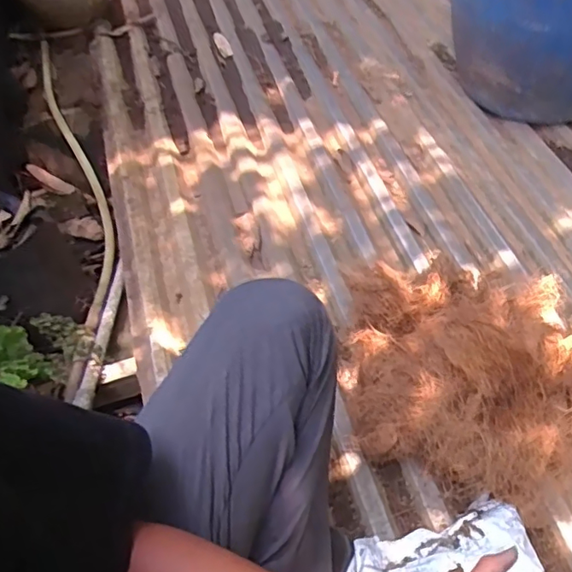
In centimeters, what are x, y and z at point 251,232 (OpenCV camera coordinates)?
(-6.3, -10.2, 110.8)

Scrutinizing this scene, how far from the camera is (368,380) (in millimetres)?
775

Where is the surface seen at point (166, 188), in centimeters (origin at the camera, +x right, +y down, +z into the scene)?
(-24.6, -20.1, 121.3)

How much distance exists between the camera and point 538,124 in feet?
3.96

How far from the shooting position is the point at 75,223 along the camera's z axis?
4.051 feet

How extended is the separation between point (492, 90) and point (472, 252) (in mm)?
427

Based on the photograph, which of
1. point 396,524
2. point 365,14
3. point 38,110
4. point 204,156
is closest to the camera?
point 396,524

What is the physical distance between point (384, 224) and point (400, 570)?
0.66 meters

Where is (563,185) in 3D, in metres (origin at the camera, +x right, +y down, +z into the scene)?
(0.578, -0.208, 1.082)

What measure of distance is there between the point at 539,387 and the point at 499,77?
2.495ft

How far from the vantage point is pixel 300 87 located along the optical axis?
1.38 meters

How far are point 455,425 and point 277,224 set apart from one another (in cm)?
61.2

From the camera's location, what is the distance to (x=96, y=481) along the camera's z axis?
15.33 inches

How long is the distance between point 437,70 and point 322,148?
45.7cm

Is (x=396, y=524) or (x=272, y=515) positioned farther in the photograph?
(x=396, y=524)

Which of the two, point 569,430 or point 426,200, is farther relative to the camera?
point 426,200

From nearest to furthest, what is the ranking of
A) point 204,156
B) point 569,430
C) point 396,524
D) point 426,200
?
1. point 569,430
2. point 396,524
3. point 426,200
4. point 204,156

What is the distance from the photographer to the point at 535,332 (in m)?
0.74

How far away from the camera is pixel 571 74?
1.09 meters

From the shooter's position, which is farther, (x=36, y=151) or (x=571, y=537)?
(x=36, y=151)

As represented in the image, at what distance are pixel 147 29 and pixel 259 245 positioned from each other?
2.618ft

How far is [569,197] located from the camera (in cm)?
106.6

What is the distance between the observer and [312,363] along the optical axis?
1.656ft
